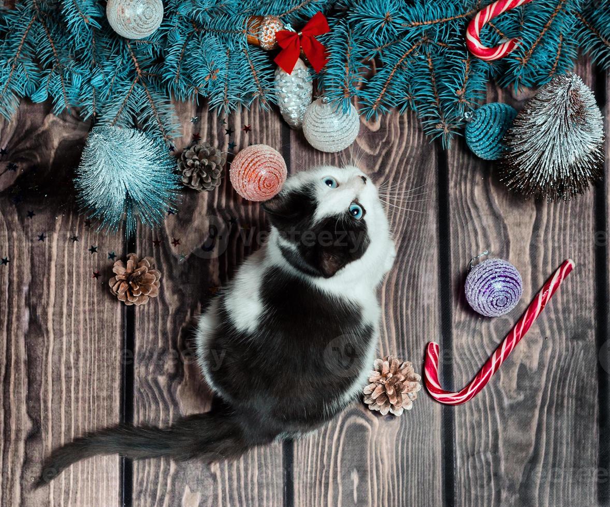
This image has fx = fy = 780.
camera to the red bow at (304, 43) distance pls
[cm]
Roughly 62.2 centimetres from the viewpoint.
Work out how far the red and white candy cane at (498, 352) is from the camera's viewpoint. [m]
About 0.668 metres from the camera.
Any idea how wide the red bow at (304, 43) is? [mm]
It's about 51 millimetres across.
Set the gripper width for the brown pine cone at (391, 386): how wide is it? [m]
Approximately 0.048 metres.
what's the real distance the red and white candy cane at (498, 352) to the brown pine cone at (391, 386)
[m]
~0.097 metres
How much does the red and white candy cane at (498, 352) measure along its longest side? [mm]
close to 164 millimetres
